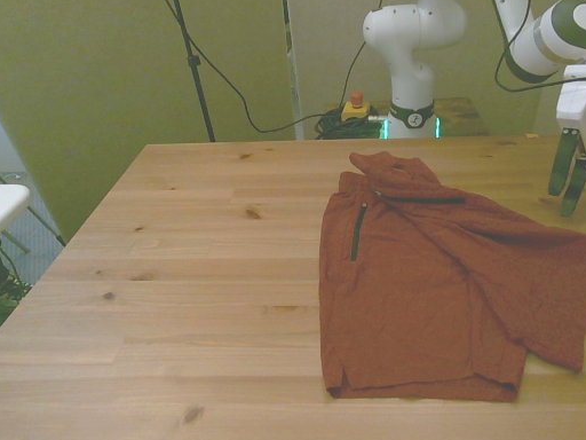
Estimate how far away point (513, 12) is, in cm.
80.7
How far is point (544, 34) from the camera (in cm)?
71.4
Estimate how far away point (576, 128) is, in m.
0.652
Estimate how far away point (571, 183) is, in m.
0.726
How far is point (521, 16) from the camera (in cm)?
81.1
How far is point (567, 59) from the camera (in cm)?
72.4
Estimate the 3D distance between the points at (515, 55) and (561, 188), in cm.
27.7
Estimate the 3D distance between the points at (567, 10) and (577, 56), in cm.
7.7
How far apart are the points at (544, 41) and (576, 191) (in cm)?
24.8
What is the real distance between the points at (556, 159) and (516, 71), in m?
0.223
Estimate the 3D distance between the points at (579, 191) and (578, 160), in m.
0.056
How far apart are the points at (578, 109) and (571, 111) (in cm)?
0.9
